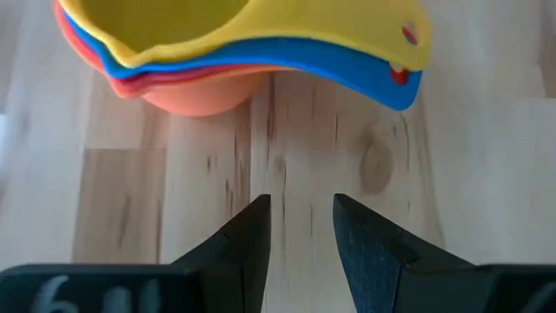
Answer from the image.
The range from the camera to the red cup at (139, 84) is 93 millimeters.
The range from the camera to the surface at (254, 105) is 153 millimeters.
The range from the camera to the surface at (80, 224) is 141 millimeters.
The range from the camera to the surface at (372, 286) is 73 millimeters.
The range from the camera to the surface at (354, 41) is 95 millimeters.
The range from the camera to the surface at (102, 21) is 94 millimeters.
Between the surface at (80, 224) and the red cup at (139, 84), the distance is 92 millimeters.
